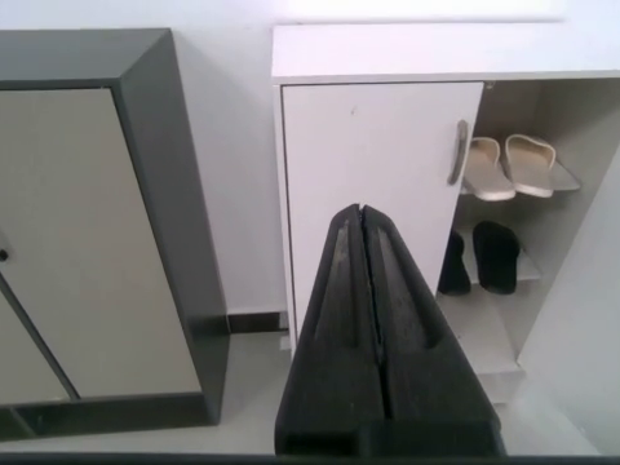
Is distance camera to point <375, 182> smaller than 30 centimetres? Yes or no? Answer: no
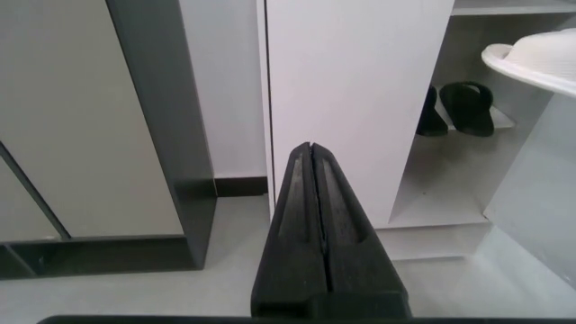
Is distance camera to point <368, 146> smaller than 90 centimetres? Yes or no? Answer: yes
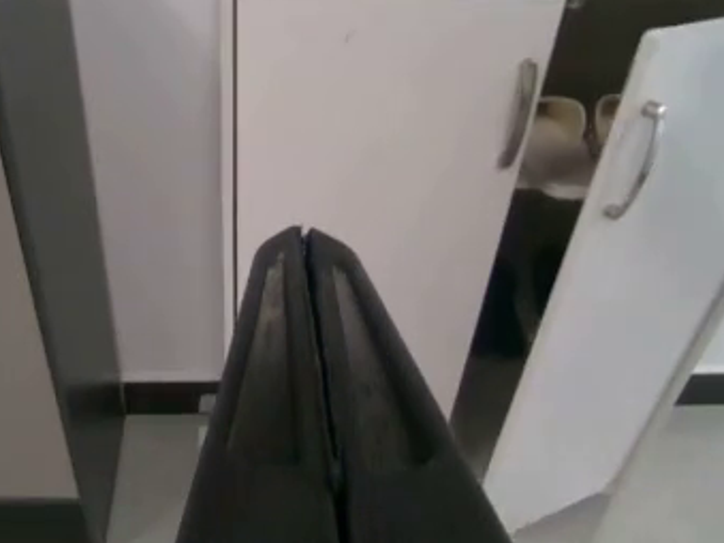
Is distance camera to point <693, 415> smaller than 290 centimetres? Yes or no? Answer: yes
